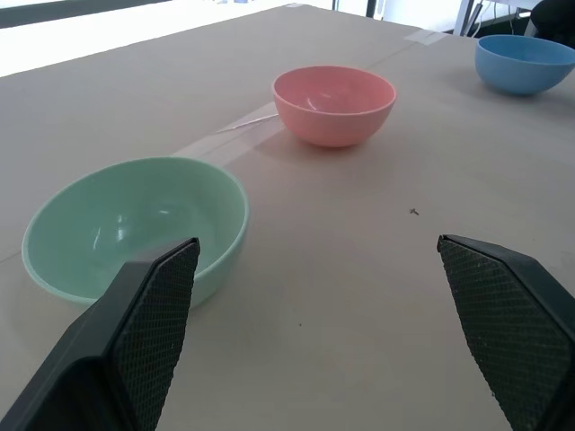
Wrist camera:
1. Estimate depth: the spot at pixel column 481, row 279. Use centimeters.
8.3
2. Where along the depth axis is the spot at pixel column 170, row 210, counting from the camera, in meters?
0.272
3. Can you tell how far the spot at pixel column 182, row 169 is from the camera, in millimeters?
264
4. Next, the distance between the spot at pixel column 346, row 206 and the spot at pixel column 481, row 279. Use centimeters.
24.1
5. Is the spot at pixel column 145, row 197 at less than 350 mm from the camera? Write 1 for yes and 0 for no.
1
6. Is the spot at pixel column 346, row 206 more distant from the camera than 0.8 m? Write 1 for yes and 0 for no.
0
